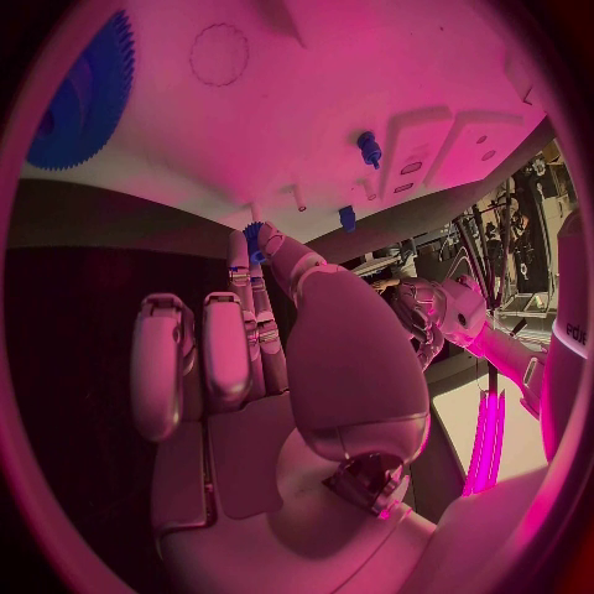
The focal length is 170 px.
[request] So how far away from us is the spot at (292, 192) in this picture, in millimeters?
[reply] roughly 146 millimeters
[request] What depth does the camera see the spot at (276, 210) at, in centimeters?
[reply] roughly 17 centimeters
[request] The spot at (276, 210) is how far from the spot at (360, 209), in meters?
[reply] roughly 0.13 meters
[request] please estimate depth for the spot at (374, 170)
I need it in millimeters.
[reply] roughly 134 millimeters
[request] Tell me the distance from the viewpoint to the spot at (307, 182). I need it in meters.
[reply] roughly 0.14 meters
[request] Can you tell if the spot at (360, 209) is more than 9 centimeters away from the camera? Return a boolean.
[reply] true
